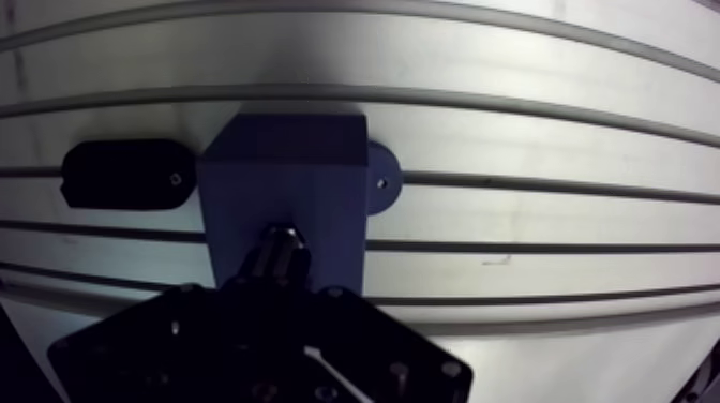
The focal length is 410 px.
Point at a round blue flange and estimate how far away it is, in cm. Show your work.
Location: (384, 165)
Edges: (385, 147), (385, 209)
Size in pixels = 209 - 147 = 62 px
True size ≈ 3.7 cm
Depth = focal length × true size / size in pixels = 410 × 3.7 / 62 = 24.5 cm
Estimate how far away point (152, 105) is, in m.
0.220
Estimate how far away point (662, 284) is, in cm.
29.5
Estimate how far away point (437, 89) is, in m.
0.217
